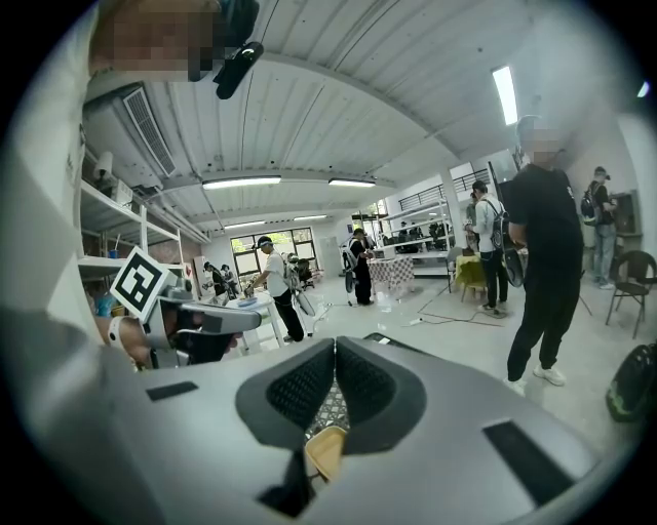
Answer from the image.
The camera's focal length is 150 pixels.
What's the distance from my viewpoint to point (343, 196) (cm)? 433.7cm
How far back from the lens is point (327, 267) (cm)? 479.3cm
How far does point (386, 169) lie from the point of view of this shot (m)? 3.142m
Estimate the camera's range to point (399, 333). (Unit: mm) 1721mm
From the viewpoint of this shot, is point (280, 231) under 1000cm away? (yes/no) yes
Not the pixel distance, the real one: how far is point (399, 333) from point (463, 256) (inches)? 56.5in
